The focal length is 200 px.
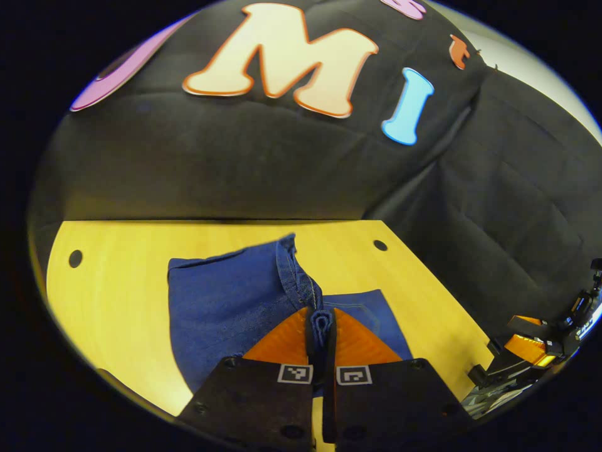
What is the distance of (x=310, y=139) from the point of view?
0.385 m

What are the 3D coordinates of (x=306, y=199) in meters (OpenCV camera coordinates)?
(0.013, -0.079, 0.532)

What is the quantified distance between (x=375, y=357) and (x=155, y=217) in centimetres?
48.6

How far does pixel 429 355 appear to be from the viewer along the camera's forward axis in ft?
0.910

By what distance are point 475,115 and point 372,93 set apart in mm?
533

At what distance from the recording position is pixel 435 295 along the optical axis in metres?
0.453

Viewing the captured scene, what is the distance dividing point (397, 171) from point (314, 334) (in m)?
0.637

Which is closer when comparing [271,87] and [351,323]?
[351,323]

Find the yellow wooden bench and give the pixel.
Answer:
(113, 275)

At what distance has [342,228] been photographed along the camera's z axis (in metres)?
0.620

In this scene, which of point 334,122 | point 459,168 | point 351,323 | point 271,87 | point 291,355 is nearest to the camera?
point 291,355

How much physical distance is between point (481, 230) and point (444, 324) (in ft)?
1.637

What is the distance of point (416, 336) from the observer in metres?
0.322

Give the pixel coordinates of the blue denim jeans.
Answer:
[227, 308]

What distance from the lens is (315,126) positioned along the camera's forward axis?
36.3cm

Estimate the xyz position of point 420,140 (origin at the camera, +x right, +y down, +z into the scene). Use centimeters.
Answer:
(36.7, -31.2, 49.9)

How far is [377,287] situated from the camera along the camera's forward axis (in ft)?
1.415

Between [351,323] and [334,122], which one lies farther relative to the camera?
[334,122]

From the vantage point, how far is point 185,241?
0.379 m
